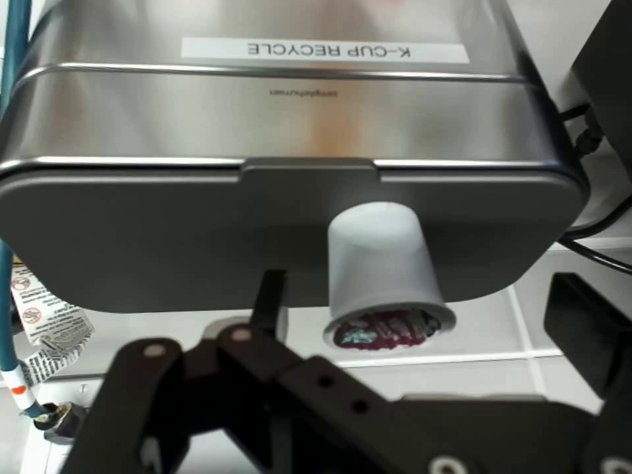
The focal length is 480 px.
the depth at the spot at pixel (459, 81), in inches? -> 7.9 inches
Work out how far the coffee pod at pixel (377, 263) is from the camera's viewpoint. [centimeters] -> 16.9 centimeters
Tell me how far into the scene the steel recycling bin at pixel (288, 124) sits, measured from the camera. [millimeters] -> 177 millimeters
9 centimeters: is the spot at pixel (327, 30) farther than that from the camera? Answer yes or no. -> Yes
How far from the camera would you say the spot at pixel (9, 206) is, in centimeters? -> 17.2 centimeters
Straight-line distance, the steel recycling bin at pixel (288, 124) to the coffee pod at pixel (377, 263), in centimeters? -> 6.0 centimeters
